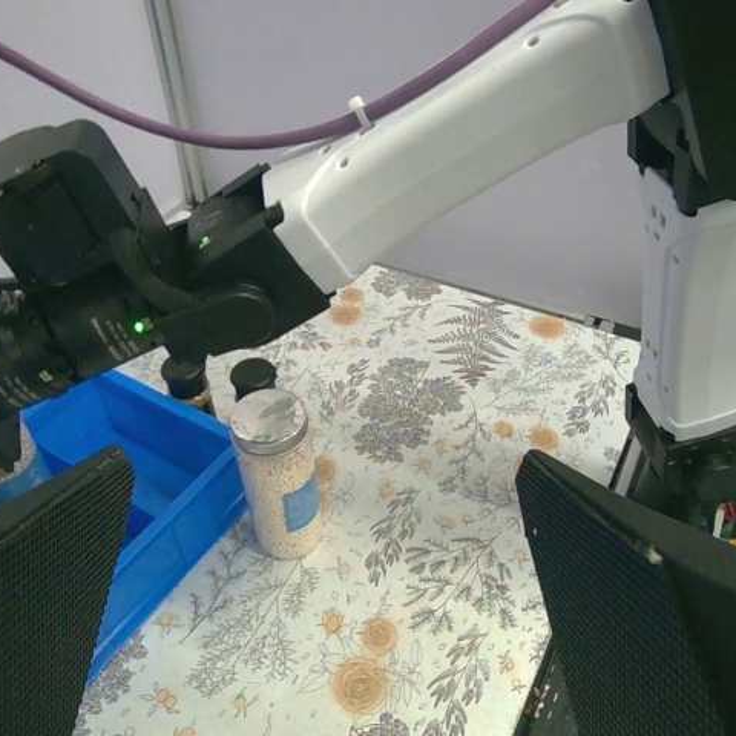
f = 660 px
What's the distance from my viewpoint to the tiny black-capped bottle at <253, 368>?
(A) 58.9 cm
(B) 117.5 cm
A

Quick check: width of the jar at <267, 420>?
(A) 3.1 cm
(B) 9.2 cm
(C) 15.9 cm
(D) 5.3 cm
D

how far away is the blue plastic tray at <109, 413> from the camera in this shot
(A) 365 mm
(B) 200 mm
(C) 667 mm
C

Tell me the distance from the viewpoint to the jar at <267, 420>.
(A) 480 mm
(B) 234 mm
A

